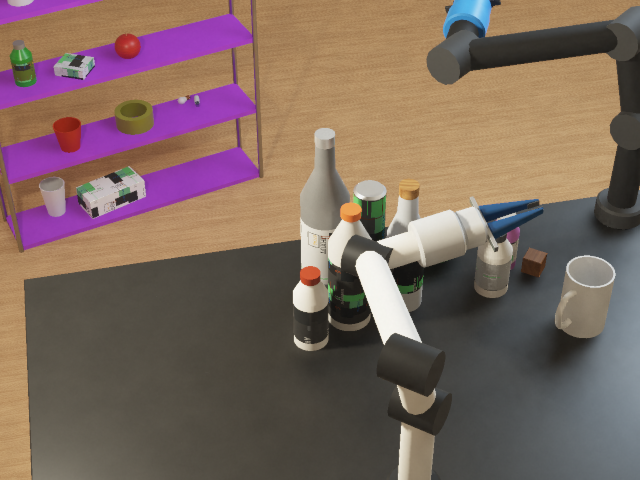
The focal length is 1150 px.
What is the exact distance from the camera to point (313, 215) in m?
1.73

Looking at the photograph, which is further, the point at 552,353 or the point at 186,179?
the point at 186,179

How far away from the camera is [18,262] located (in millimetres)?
3237

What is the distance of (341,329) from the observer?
178.7 centimetres

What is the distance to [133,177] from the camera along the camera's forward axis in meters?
3.41

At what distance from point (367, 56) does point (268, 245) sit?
225.4cm

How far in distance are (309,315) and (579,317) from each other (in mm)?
413

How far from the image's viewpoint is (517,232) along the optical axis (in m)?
1.85

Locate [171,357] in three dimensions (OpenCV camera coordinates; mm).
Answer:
(-225, 178, 1744)

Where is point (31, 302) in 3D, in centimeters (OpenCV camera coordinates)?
(-46.2, 10.0, 183.9)

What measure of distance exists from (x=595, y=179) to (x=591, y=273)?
181.4cm

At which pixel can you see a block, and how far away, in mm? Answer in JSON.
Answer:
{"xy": [534, 262], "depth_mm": 1864}

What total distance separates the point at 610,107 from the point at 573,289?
88.35 inches

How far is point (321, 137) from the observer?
166.4cm

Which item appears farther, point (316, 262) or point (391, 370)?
point (316, 262)

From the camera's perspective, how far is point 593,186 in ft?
11.47

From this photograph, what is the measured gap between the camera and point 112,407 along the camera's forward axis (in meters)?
1.67

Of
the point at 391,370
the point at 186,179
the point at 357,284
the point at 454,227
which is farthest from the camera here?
the point at 186,179
